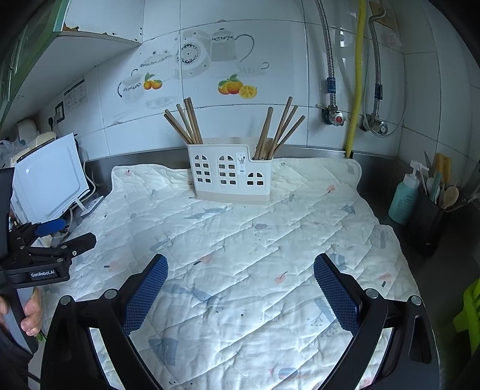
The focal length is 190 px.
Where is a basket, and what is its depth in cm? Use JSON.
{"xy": [225, 174], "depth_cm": 41.0}
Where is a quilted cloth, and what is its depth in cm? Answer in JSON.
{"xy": [240, 313], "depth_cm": 20.9}
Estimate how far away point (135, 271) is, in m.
0.266
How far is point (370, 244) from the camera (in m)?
0.284
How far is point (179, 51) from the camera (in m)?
0.350
